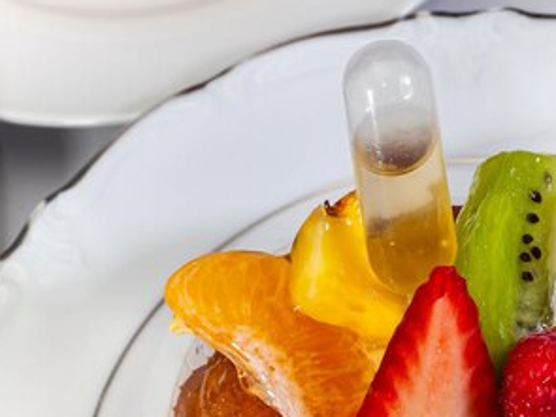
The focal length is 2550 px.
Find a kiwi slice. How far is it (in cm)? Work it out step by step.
Pixel: (513, 244)
Endpoints: (498, 368), (524, 151)
Size in pixels = √((524 − 498)² + (368 − 151)²) = 219 px
True size ≈ 3.4 cm
Depth = focal length × true size / size in pixels = 2550 × 3.4 / 219 = 39.6 cm
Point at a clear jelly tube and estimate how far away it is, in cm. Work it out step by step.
Pixel: (398, 163)
Endpoints: (381, 40), (413, 291)
Size in pixels = √((413 − 381)² + (291 − 40)²) = 253 px
True size ≈ 3.9 cm
Depth = focal length × true size / size in pixels = 2550 × 3.9 / 253 = 39.3 cm
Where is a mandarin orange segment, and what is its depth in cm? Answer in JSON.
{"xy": [278, 351], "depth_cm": 39.6}
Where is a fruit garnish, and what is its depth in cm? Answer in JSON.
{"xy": [434, 416], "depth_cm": 37.6}
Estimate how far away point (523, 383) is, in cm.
37.3
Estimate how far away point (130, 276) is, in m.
0.464
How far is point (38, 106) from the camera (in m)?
0.498
